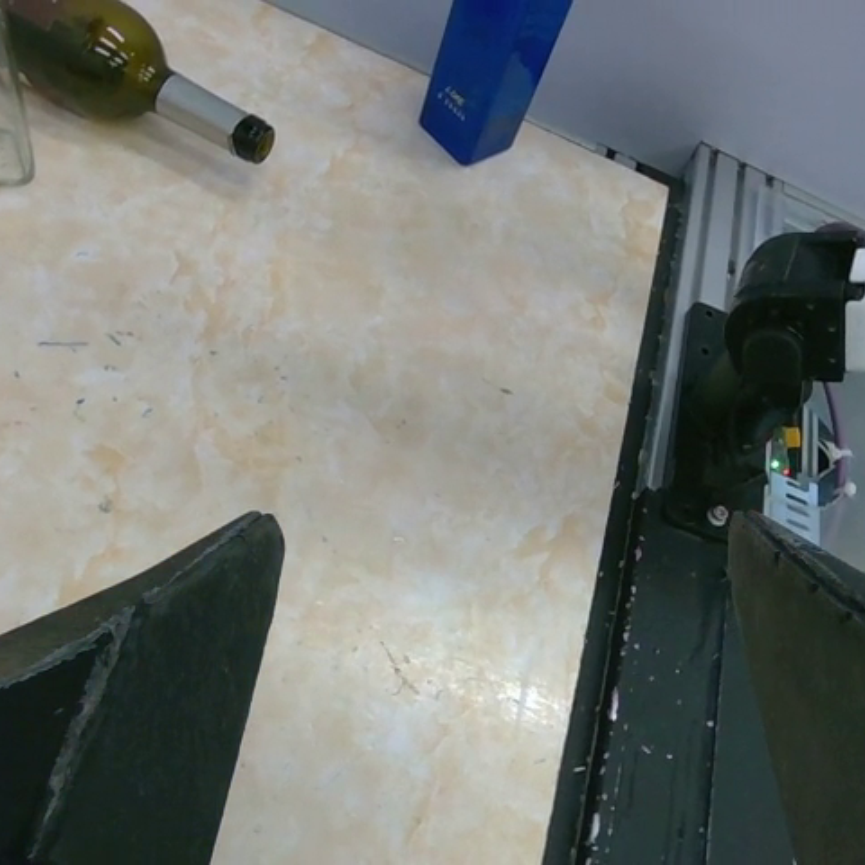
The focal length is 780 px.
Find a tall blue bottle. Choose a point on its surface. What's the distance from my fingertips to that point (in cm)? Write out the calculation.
Where the fingertips would meet: pixel (501, 534), depth ~ 14.9 cm
Tall blue bottle: pixel (523, 40), depth ~ 53.5 cm
Forward = object depth - fingertip depth = 53.5 - 14.9 = 38.6 cm
Right of the fingertips ~ 1.6 cm
Down from the fingertips ~ -29.0 cm
Straight-line distance = sqrt(forward**2 + right**2 + down**2) = sqrt(38.6**2 + 1.6**2 + (-29.0)**2) = 48.3 cm
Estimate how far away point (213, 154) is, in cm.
53.6
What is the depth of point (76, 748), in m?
0.08
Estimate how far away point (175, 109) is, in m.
0.49
